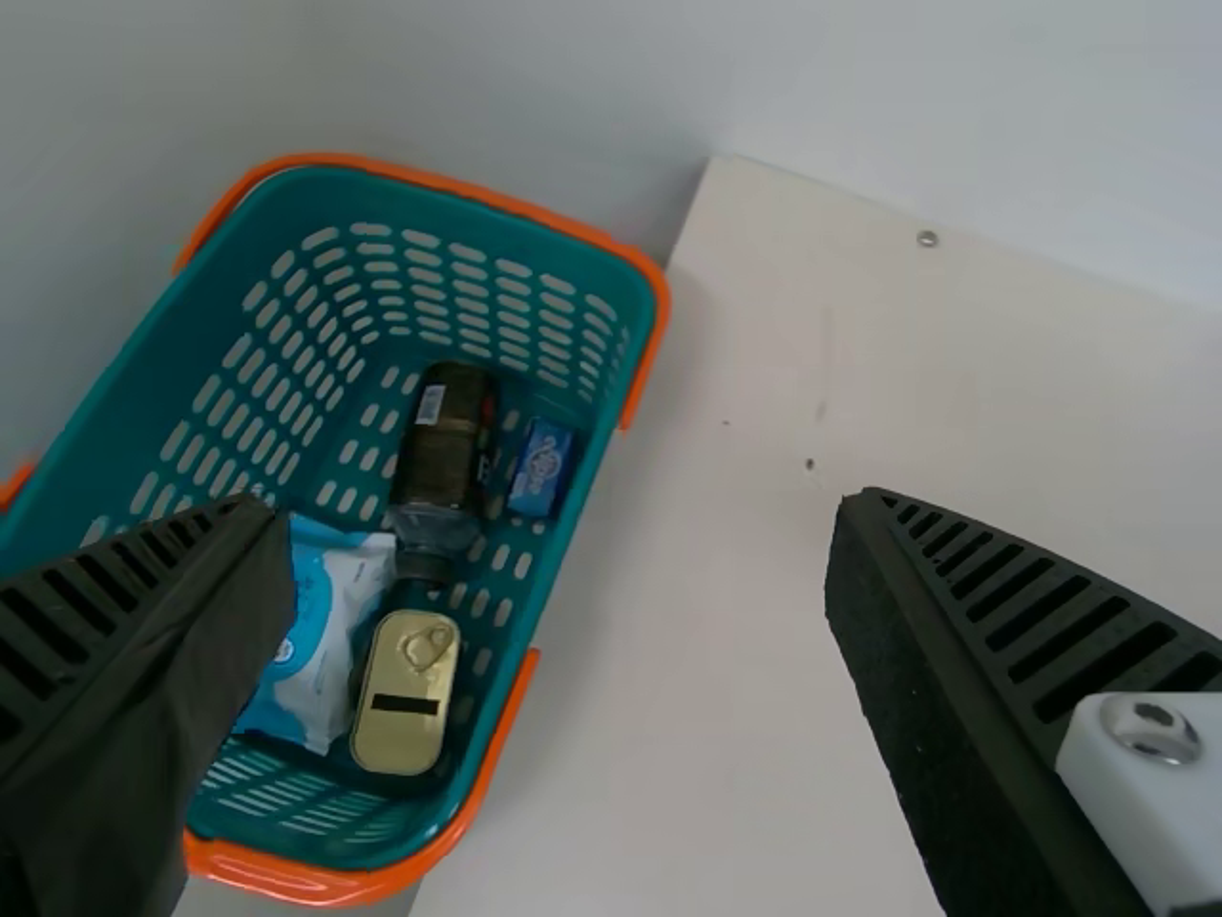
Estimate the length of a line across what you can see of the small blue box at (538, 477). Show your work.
Real size ≈ 7.7 cm
Edge pixels: (527, 517), (554, 425)
Size in pixels = √((554 − 527)² + (517 − 425)²) = 96 px
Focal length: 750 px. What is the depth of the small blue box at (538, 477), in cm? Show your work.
Depth = focal length × real size ÷ size in pixels = 750 × 7.7 ÷ 96 = 60.2 cm
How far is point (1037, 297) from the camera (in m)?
0.523
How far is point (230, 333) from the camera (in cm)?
45.0
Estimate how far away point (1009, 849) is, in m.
0.065
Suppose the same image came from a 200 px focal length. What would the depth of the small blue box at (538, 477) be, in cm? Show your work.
Depth = focal length × real size ÷ size in pixels = 200 × 7.7 ÷ 96 = 16.0 cm
